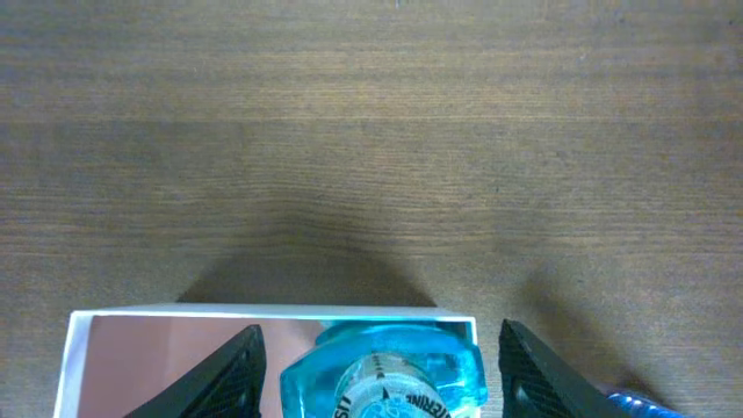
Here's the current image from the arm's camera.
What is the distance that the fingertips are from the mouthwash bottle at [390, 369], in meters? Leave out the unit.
0.017
